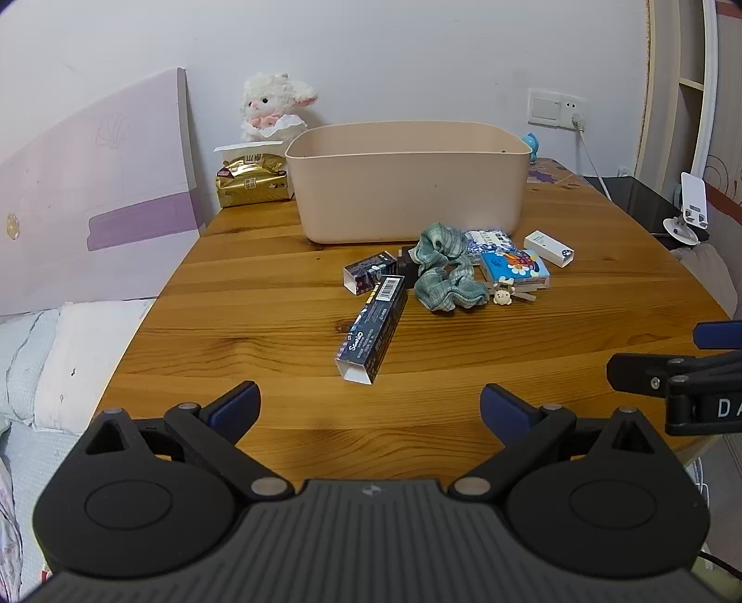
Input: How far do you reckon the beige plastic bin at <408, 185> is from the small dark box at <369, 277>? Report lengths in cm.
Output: around 11.1 centimetres
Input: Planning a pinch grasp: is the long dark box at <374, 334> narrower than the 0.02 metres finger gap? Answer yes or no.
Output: no
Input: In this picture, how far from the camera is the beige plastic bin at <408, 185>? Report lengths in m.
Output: around 0.359 metres
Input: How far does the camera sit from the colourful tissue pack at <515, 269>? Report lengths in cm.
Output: around 33.1 centimetres
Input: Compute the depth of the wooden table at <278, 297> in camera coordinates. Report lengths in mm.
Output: around 356 millimetres
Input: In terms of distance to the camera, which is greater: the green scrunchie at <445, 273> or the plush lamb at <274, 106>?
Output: the plush lamb
